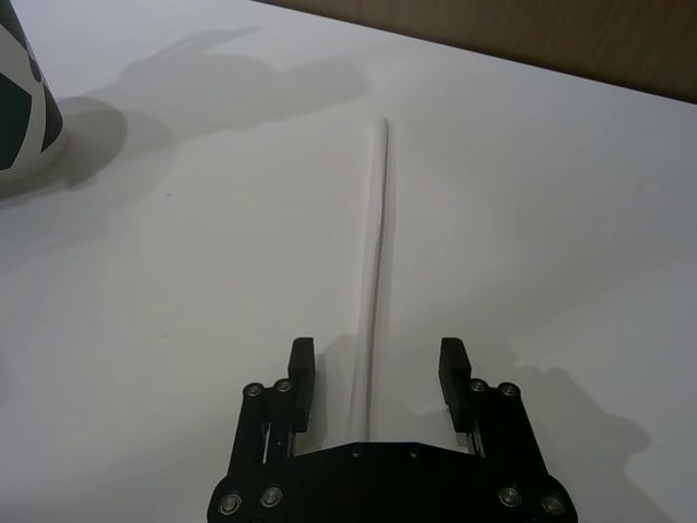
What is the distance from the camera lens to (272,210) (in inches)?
9.19

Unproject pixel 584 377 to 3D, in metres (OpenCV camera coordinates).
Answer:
(0.102, 0.051, 0.185)

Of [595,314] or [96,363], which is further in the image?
[595,314]

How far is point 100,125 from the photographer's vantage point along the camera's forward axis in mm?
268

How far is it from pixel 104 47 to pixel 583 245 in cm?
36.1

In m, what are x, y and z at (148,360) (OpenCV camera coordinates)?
(-0.087, 0.042, 0.183)

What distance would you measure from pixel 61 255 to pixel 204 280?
0.074 m

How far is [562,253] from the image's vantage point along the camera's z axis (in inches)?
8.83

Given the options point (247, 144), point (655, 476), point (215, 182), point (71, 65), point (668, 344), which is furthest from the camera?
point (71, 65)

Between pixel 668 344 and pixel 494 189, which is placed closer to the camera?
pixel 668 344

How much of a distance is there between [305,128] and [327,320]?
0.137m

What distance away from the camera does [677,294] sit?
21.2 cm

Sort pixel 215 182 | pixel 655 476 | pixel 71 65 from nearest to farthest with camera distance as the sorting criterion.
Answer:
pixel 655 476, pixel 215 182, pixel 71 65

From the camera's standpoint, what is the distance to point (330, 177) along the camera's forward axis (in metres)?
0.249

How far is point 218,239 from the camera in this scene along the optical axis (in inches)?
8.69

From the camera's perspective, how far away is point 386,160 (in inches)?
10.19

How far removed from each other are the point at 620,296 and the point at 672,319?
25 millimetres

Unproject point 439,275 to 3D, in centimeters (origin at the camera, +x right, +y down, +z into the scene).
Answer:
(4.4, 0.7, 21.4)

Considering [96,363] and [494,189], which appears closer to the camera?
[96,363]

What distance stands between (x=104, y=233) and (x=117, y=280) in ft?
0.104

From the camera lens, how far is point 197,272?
209 millimetres

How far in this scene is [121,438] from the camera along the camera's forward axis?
165 millimetres

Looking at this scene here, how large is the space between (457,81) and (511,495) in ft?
0.923
